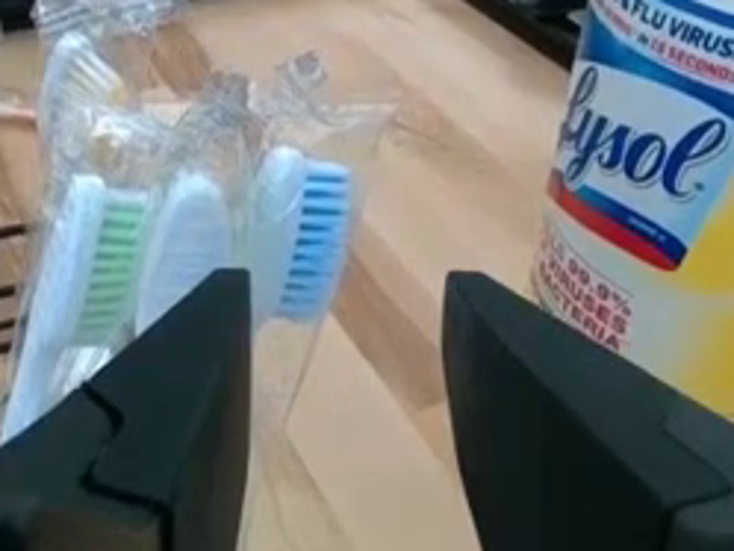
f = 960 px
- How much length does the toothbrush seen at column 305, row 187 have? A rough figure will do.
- 1 inch.
